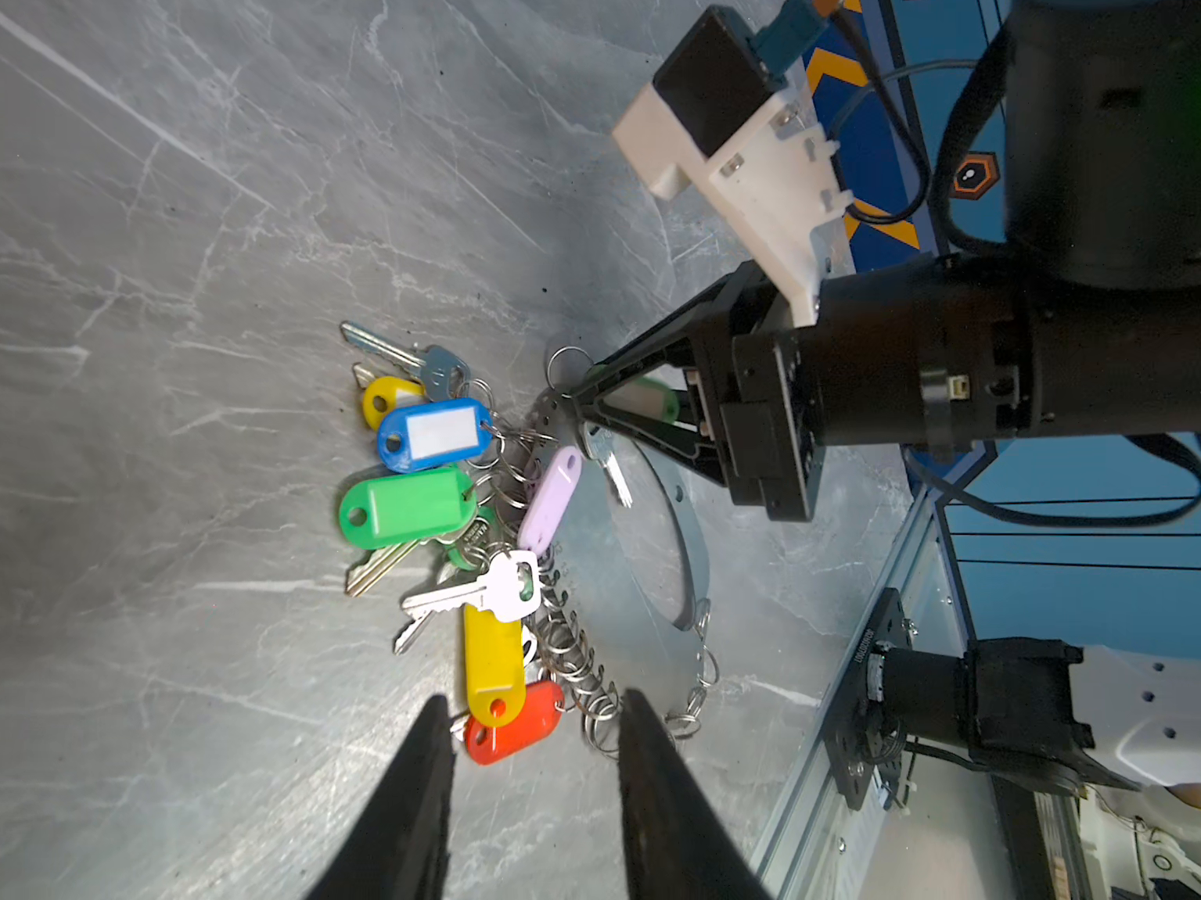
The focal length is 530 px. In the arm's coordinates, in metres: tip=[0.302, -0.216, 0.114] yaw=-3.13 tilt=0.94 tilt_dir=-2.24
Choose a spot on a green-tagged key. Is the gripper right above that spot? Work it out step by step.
Green-tagged key: pixel (407, 507)
Going straight down, the gripper lands at: (323, 644)
Error right in the picture ≈ 0.021 m
Error up in the picture ≈ 0.041 m
Picture right, in the arm's axes = (cos(yaw), sin(yaw)) = (cos(-3.13), sin(-3.13)) = (-1.000, -0.012)
Picture up, in the arm's axes = (-sin(yaw), cos(yaw)) = (0.012, -1.000)
Move = error right × picture right + error up × picture up = 0.021 × (-1.000, -0.012) + 0.041 × (0.012, -1.000) = (-0.021, -0.041) m
Target = tip + move = (0.302, -0.216) + (-0.021, -0.041) = (0.281, -0.257) m
Distance to move = √((-0.021)² + (-0.041)²) = 0.046 m
Lined up (within 0.02 m)? 0.046 ≥ 0.02, so no
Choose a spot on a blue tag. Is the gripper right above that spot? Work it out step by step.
Blue tag: pixel (443, 432)
Going straight down, the gripper lands at: (323, 644)
Error right in the picture ≈ 0.033 m
Error up in the picture ≈ 0.067 m
Picture right, in the arm's axes = (cos(yaw), sin(yaw)) = (cos(-3.13), sin(-3.13)) = (-1.000, -0.012)
Picture up, in the arm's axes = (-sin(yaw), cos(yaw)) = (0.012, -1.000)
Move = error right × picture right + error up × picture up = 0.033 × (-1.000, -0.012) + 0.067 × (0.012, -1.000) = (-0.032, -0.067) m
Target = tip + move = (0.302, -0.216) + (-0.032, -0.067) = (0.270, -0.283) m
Distance to move = √((-0.032)² + (-0.067)²) = 0.074 m
Lined up (within 0.02 m)? 0.074 ≥ 0.02, so no
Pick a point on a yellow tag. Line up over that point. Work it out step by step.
Yellow tag: pixel (391, 393)
Going straight down, the gripper lands at: (323, 644)
Error right in the picture ≈ 0.016 m
Error up in the picture ≈ 0.079 m
Picture right, in the arm's axes = (cos(yaw), sin(yaw)) = (cos(-3.13), sin(-3.13)) = (-1.000, -0.012)
Picture up, in the arm's axes = (-sin(yaw), cos(yaw)) = (0.012, -1.000)
Move = error right × picture right + error up × picture up = 0.016 × (-1.000, -0.012) + 0.079 × (0.012, -1.000) = (-0.015, -0.079) m
Target = tip + move = (0.302, -0.216) + (-0.015, -0.079) = (0.287, -0.295) m
Distance to move = √((-0.015)² + (-0.079)²) = 0.080 m
Lined up to begin with (within 0.02 m)? 0.080 ≥ 0.02, so no
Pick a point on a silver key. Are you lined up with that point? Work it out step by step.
Silver key: pixel (433, 363)
Going straight down, the gripper lands at: (323, 644)
Error right in the picture ≈ 0.034 m
Error up in the picture ≈ 0.095 m
Picture right, in the arm's axes = (cos(yaw), sin(yaw)) = (cos(-3.13), sin(-3.13)) = (-1.000, -0.012)
Picture up, in the arm's axes = (-sin(yaw), cos(yaw)) = (0.012, -1.000)
Move = error right × picture right + error up × picture up = 0.034 × (-1.000, -0.012) + 0.095 × (0.012, -1.000) = (-0.033, -0.095) m
Target = tip + move = (0.302, -0.216) + (-0.033, -0.095) = (0.269, -0.311) m
Distance to move = √((-0.033)² + (-0.095)²) = 0.101 m
Lined up (within 0.02 m)? 0.101 ≥ 0.02, so no
